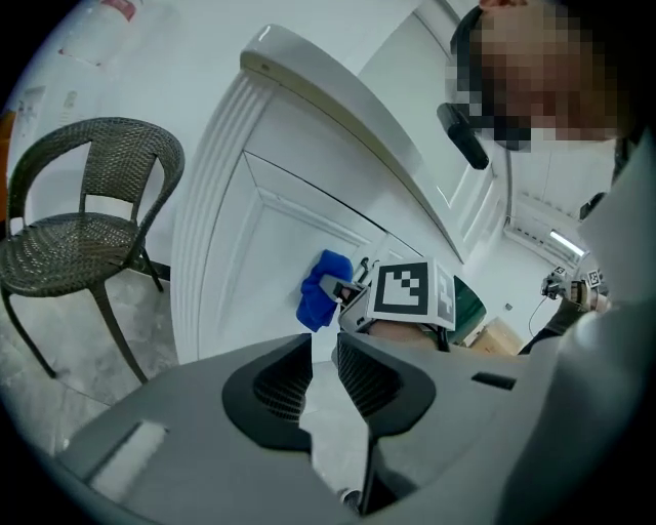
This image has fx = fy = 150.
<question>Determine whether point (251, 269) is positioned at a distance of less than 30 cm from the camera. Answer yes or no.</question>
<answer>Yes</answer>
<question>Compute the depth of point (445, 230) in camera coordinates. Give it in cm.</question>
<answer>37 cm</answer>
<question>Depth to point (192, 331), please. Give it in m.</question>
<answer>0.23 m</answer>
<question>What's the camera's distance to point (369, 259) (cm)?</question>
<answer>33 cm</answer>
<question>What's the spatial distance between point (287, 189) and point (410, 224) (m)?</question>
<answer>0.27 m</answer>
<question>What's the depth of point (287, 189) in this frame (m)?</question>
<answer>0.19 m</answer>
